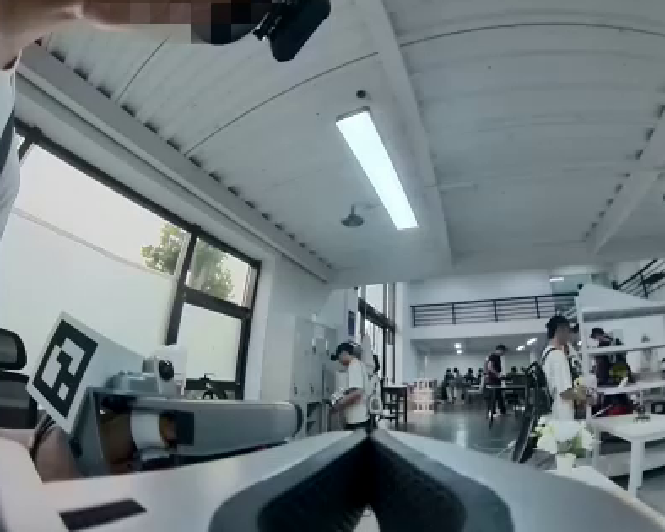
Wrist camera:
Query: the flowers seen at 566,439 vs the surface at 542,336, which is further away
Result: The surface at 542,336, it's more distant.
